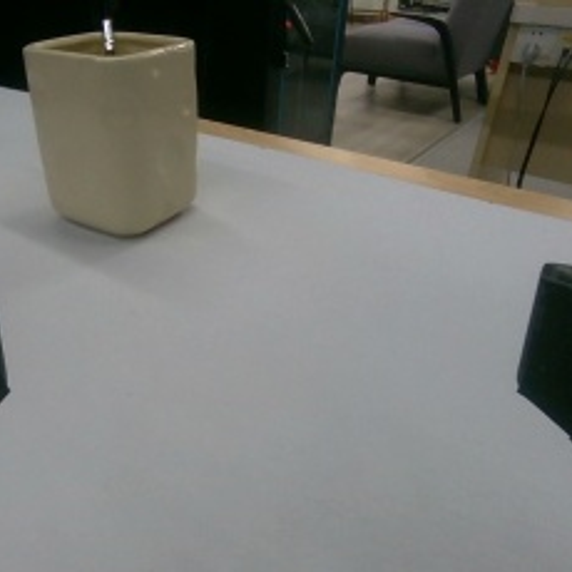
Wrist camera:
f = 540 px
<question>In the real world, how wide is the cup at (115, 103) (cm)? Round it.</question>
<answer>10 centimeters.</answer>
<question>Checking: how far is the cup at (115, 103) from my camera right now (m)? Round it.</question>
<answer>0.29 meters.</answer>
